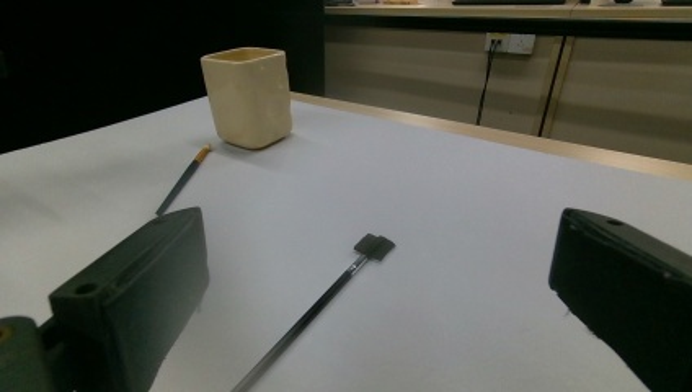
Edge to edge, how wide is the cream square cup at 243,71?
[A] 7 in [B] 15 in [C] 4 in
C
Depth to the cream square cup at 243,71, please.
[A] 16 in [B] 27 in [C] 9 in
A
